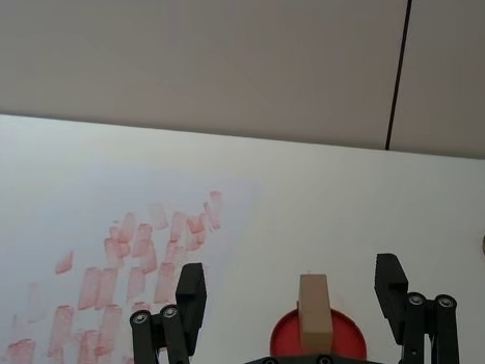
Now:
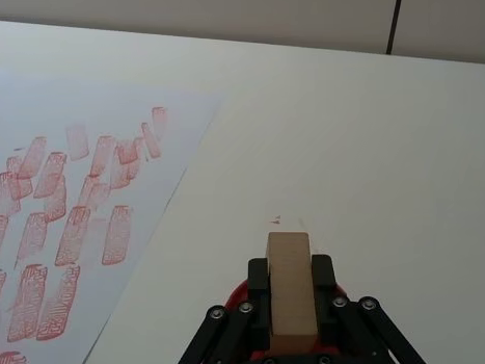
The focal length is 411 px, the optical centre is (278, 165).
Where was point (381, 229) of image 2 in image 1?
hidden
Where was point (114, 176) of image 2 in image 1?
[188, 241]
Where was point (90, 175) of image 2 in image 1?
[171, 240]
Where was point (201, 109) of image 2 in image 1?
[248, 193]
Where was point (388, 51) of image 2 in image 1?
[387, 147]
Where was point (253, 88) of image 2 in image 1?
[286, 177]
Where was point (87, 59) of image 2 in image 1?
[159, 154]
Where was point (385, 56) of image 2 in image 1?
[385, 151]
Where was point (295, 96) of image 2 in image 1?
[317, 183]
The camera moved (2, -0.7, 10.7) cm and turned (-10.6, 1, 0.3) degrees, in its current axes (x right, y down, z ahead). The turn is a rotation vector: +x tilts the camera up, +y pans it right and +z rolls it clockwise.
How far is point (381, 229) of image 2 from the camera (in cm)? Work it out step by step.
Match in image 1: hidden, so can't triangulate
Estimated depth ≈ 23.9 cm
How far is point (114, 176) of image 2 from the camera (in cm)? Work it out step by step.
Match in image 1: (188, 241)
Lens distortion: small
Without the rotation = (188, 241) rotated by (10.6, -1, -0.3) degrees = (182, 165)
Parallax in x = 182 - 114 = 68 px
Pixels from centre = 182 - 278 = -96 px
Depth = (focal length · move right - pixels from centre · move ahead) / parallax = (411 · 2 - (-96) · 10.7) / 68 = (822 - (-1027.2)) / 68 = 1849.2 / 68 = 27.2 cm
